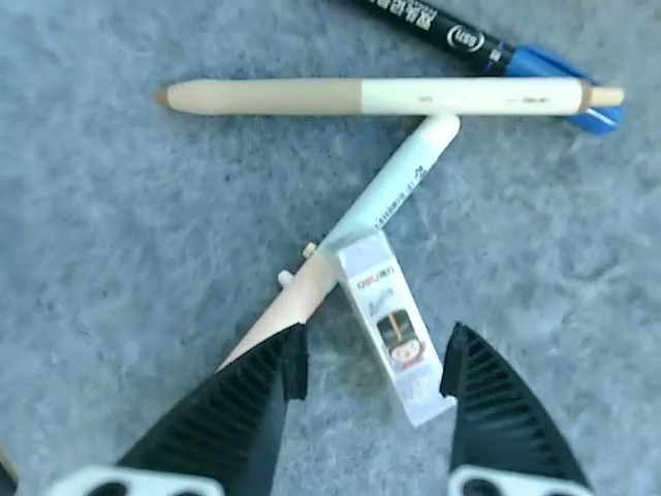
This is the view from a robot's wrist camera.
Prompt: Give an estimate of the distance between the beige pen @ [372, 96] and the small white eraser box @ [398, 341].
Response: 75mm

